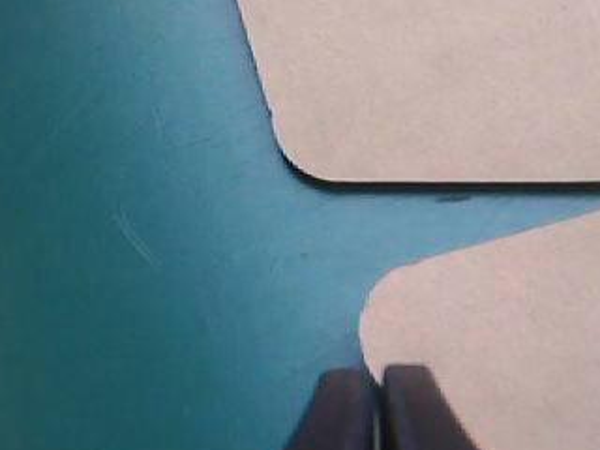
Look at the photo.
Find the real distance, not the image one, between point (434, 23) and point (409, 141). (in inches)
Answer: 1.6 in
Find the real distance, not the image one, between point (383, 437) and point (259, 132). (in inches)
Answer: 6.6 in
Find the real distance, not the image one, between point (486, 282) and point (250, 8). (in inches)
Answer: 4.3 in
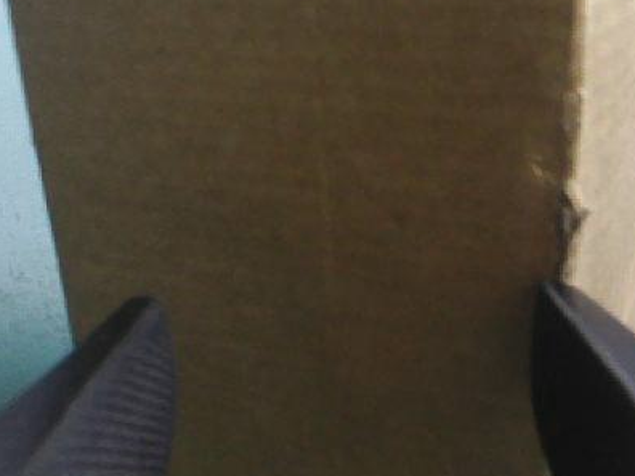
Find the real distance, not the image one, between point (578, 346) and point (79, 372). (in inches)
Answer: 2.4 in
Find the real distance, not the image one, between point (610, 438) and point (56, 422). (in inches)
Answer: 2.4 in
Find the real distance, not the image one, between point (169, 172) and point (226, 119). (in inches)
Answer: 0.6 in
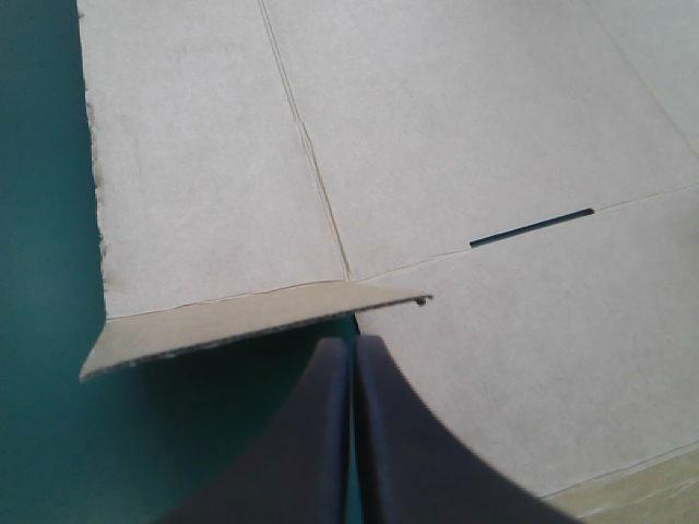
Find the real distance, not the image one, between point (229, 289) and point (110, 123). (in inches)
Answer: 4.5 in
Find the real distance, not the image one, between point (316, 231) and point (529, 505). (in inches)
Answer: 7.8 in
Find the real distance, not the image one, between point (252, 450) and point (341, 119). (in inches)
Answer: 8.7 in
